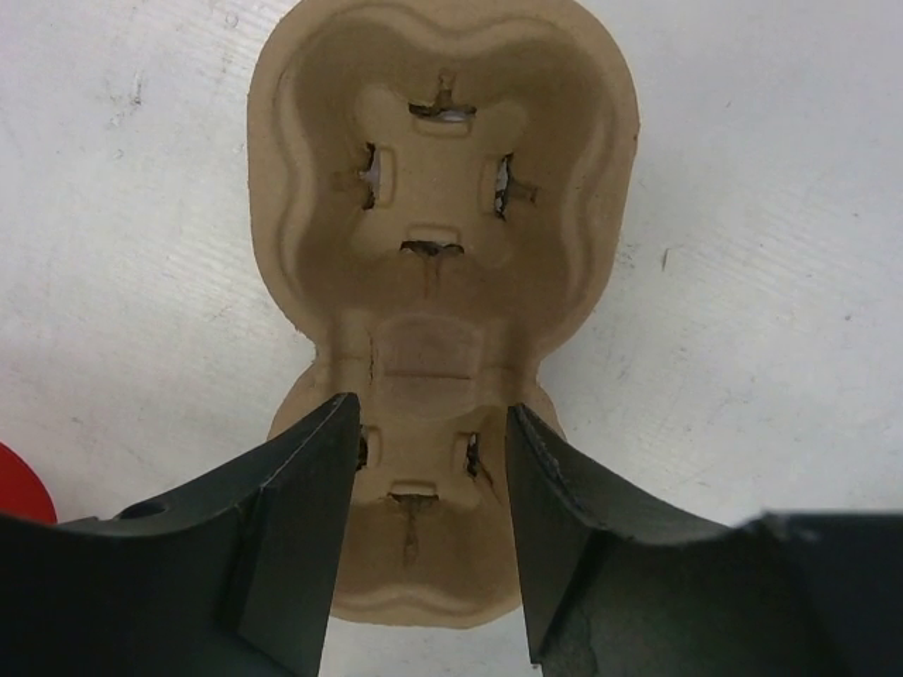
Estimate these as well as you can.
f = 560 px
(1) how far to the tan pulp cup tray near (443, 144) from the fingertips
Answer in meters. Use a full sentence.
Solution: The distance from the fingertips to the tan pulp cup tray near (443, 144) is 0.095 m.
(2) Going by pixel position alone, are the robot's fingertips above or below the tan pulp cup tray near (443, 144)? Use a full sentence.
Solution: The robot's fingertips appear below the tan pulp cup tray near (443, 144) in the photo.
